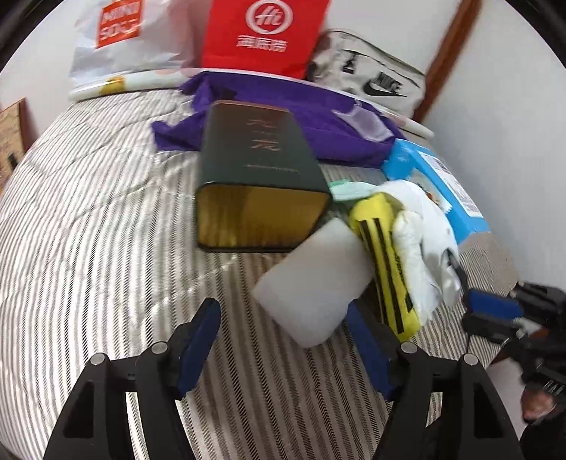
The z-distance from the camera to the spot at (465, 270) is 9.0 in.
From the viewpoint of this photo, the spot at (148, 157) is 7.8 in away.
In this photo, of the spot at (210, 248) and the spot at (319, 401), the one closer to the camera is the spot at (319, 401).
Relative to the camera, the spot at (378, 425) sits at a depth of 4.0 in.
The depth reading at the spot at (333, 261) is 5.4 in.
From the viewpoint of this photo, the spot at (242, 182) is 4.4 in away.
